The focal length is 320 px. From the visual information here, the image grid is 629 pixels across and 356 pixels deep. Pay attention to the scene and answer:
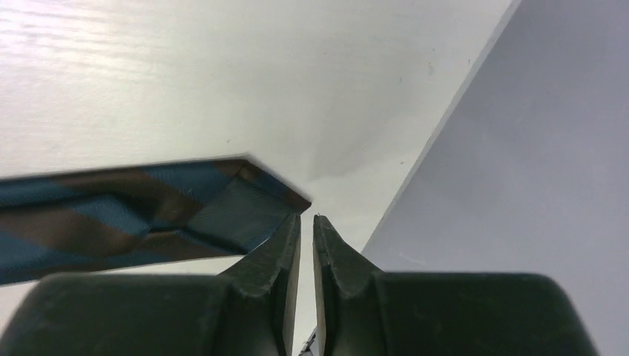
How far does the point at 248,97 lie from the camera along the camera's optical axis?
12.4 cm

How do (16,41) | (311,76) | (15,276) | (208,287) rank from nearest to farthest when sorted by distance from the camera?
1. (208,287)
2. (16,41)
3. (311,76)
4. (15,276)

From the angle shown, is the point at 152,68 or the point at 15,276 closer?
the point at 152,68

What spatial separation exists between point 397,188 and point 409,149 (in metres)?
0.031

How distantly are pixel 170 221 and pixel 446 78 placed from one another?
0.144m

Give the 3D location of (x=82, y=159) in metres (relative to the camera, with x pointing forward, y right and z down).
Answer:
(0.122, -0.088, -0.007)

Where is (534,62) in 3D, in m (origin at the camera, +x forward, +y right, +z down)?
(0.142, 0.099, -0.051)

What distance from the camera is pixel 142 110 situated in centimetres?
11.5

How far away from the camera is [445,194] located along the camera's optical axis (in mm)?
196

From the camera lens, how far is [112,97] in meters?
0.109

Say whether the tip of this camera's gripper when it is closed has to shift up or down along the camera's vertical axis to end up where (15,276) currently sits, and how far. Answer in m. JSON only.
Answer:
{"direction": "down", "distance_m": 0.027}

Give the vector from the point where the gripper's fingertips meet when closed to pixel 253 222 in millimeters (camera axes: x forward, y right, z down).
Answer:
(23, -28, 6)

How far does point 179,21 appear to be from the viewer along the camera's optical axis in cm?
9.9

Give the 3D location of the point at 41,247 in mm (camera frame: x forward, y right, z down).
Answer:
(136, -116, 30)

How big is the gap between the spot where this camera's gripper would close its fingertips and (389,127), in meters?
0.059

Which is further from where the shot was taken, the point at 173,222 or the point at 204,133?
the point at 173,222

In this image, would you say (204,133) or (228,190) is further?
(228,190)

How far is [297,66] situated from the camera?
0.395 feet

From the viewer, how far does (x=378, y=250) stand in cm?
24.6

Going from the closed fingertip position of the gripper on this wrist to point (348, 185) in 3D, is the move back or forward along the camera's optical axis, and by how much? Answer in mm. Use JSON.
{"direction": "forward", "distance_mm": 29}

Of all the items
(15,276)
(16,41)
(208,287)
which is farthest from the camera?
(15,276)

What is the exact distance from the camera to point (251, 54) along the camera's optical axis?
113mm

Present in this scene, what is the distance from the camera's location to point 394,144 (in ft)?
0.541

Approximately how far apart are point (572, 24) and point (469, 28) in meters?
0.043

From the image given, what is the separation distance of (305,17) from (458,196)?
0.139 m

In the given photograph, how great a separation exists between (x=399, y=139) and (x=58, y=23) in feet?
0.458

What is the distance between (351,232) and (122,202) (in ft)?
0.440
